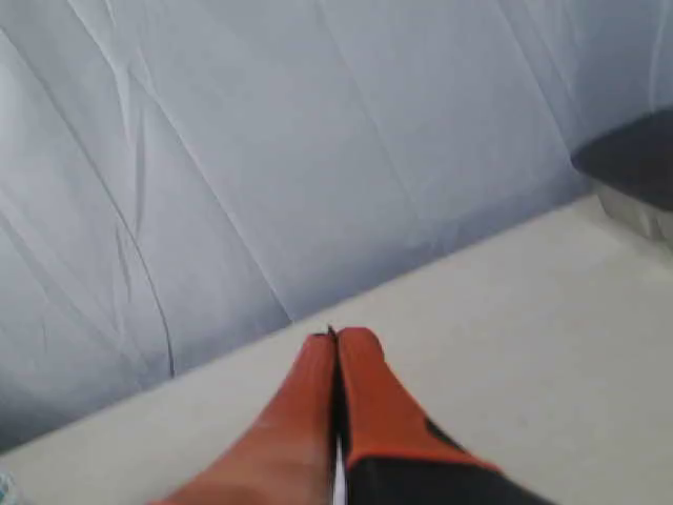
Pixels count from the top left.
In camera coordinates, the surface at <216, 91> has a depth of 26.8 inches.
The surface at <87, 275> has a depth from the camera of 29.8 inches.
Weighing the surface at <303, 184> against the surface at <632, 455> for camera distance, the nearer is the surface at <632, 455>.
The surface at <385, 227> sits 30.5 inches from the camera.
The scene depth at the surface at <204, 139> is 27.7 inches.
The surface at <196, 225> is at a depth of 29.5 inches.
